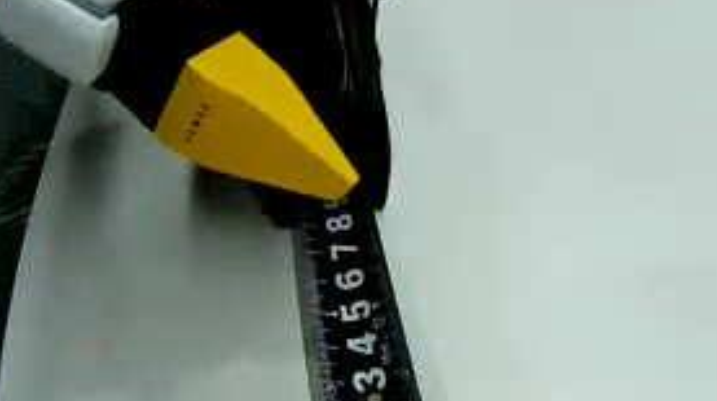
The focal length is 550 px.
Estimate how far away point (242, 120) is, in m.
0.13
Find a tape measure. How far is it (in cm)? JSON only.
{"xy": [366, 389], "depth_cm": 11.6}
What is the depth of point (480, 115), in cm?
20.2
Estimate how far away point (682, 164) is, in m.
0.17
